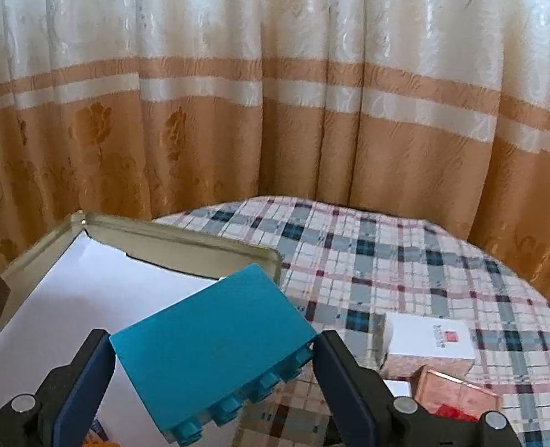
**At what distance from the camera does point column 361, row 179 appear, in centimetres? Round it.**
45

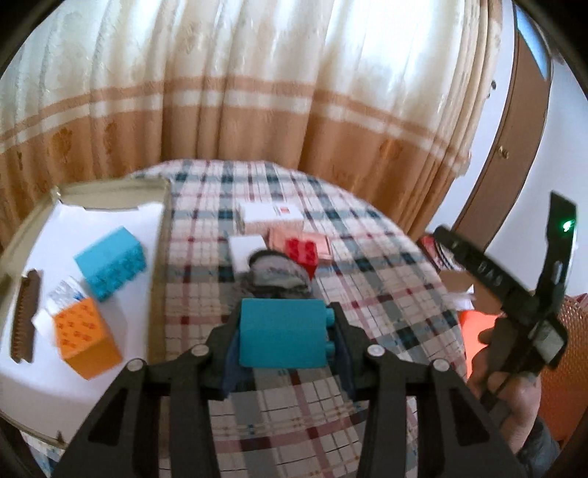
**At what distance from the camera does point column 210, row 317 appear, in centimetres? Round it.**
18

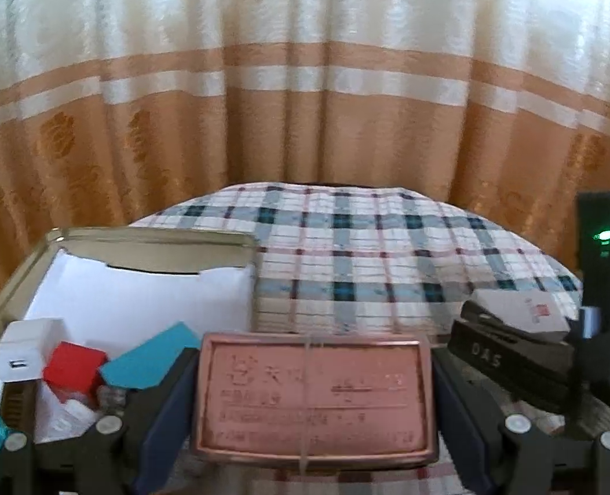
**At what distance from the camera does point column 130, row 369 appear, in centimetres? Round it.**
18

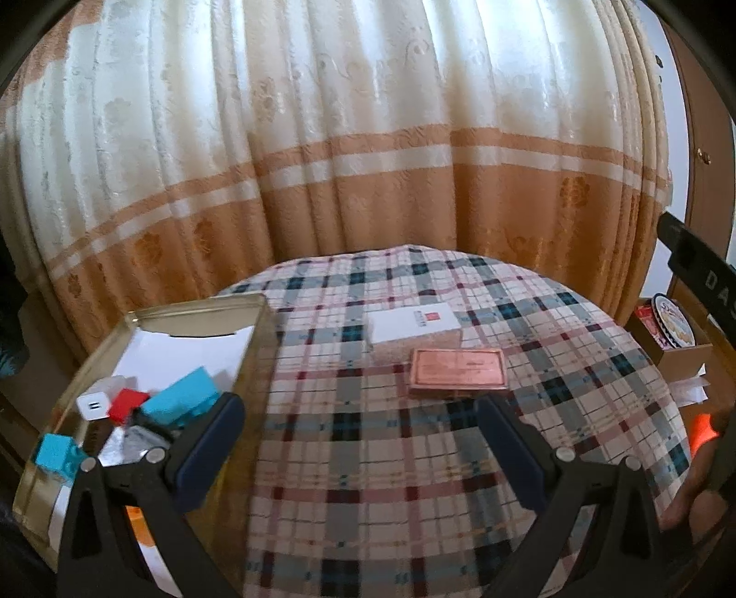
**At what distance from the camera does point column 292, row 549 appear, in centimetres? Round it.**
11

